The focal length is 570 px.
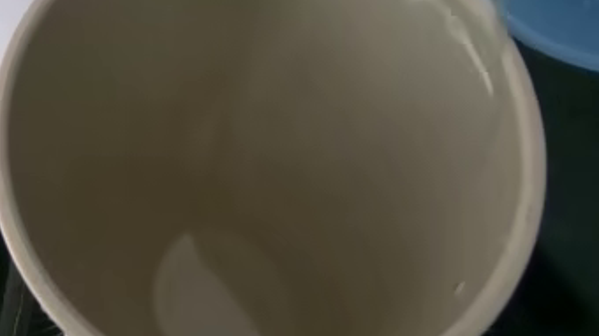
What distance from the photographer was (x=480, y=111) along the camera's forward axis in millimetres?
92

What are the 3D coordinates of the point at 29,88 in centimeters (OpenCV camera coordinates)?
(-3.9, -1.2, 7.8)

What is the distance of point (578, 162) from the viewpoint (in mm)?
216

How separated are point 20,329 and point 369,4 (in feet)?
0.249

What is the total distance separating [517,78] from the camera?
86 mm

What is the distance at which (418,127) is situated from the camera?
0.106 m

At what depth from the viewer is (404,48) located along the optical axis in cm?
10.2

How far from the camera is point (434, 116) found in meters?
0.102

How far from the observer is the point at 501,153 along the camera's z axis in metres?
0.086

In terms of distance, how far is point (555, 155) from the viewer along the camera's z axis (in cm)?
22.1

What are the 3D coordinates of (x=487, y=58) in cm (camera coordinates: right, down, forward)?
(2.6, -1.6, 9.0)

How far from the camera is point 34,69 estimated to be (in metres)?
0.079

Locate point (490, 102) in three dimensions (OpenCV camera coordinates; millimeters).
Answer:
(27, -9, 90)
